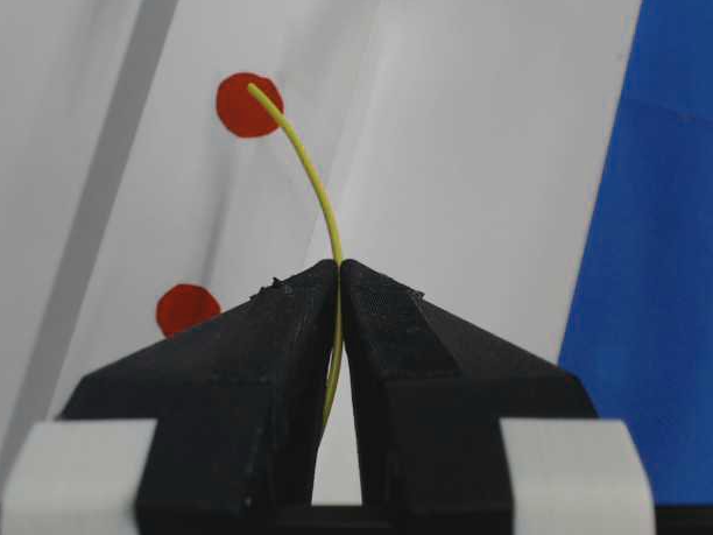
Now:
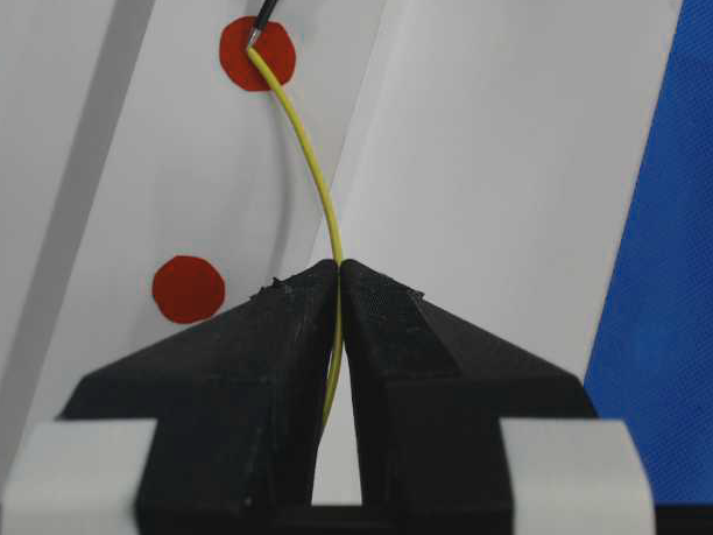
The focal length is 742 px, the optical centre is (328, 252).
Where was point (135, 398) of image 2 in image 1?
on the gripper
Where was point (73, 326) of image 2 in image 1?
[85, 350]
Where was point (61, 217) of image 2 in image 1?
[72, 252]
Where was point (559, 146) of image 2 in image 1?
[525, 183]
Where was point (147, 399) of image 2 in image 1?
on the gripper
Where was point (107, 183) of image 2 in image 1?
[116, 221]
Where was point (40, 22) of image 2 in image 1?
[54, 77]
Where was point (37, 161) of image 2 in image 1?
[51, 202]
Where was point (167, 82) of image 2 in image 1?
[169, 130]
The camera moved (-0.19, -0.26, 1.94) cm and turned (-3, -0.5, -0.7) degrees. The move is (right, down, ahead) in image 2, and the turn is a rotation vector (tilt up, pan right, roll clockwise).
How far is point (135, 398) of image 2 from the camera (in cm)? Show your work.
In image 1: it moves with the camera, so can't triangulate
Depth ~ 7.4 cm
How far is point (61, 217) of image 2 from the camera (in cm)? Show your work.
In image 1: (72, 252)
Lens distortion: small
With the camera's turn undone = (72, 252) rotated by (3, 0.5, 0.7) degrees = (79, 210)
Disparity in x = 79 - 61 = 18 px
Pixels from centre = 79 - 328 = -249 px
Depth = (focal length * move right - pixels from centre * move ahead) / disparity = (742 * (-0.19) - (-249) * 1.94) / 18 = (-140.98 - (-483.06)) / 18 = 342.08 / 18 = 19.0 cm
